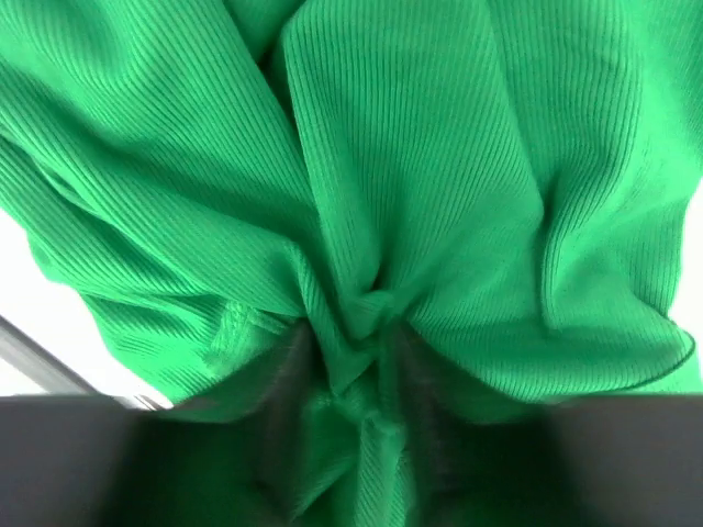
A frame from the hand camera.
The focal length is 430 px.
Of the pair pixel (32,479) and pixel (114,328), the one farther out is pixel (114,328).
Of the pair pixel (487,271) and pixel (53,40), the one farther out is pixel (487,271).
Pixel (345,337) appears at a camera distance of 12.3cm.
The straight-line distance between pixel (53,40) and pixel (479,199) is 10.6cm.
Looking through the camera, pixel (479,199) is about 11.2cm away.
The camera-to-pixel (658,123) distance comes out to 10.8cm.
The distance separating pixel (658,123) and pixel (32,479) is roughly 13.7cm.
